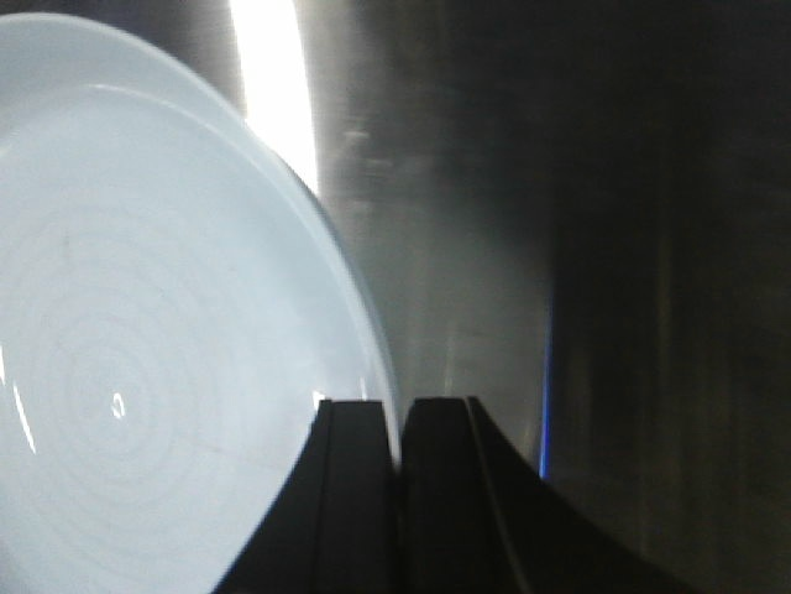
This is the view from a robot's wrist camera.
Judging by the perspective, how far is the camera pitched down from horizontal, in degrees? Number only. 70
